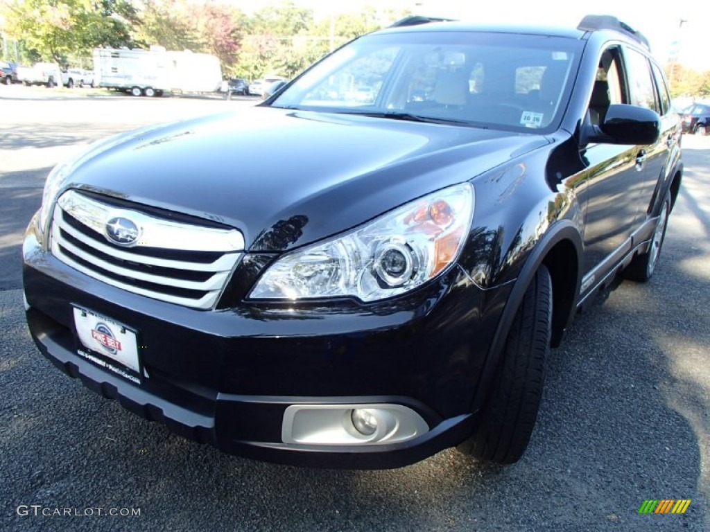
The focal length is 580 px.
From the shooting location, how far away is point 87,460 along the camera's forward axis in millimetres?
2164

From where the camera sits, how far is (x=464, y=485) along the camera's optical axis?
6.95ft

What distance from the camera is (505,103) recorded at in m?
2.75

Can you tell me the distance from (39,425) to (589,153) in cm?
259

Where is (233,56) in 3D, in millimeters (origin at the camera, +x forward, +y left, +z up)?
(57469, 11986, 20659)

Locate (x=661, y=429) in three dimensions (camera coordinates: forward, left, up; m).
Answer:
(2.57, -1.35, -0.72)

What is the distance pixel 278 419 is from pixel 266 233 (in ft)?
1.73

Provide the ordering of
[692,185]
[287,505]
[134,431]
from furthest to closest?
[692,185]
[134,431]
[287,505]

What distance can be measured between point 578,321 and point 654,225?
110 centimetres

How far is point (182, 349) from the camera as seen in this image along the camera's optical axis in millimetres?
1659

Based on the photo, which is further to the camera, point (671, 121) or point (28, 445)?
point (671, 121)

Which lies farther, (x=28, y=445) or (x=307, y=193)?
(x=28, y=445)

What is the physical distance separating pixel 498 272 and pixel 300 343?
65cm

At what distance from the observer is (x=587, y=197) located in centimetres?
247

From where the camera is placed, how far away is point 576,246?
7.74 ft

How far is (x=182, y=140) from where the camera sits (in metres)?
2.33

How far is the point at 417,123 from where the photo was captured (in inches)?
104

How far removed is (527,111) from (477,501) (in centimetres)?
169

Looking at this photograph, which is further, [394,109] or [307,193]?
[394,109]

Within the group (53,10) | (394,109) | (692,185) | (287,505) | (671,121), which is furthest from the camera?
(53,10)

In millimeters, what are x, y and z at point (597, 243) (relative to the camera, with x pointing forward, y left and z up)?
(2762, -1147, 107)

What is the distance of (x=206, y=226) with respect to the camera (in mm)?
1681

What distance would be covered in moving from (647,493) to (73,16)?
38723 mm
